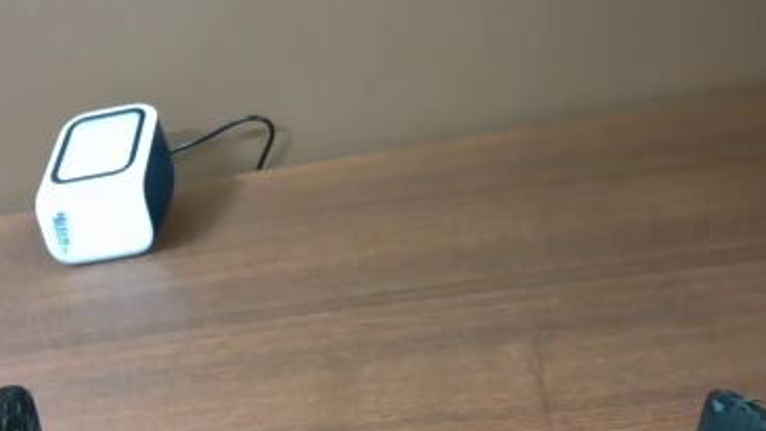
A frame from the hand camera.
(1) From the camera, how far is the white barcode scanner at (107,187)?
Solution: 20.6 in
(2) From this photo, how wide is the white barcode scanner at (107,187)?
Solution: 4.2 in
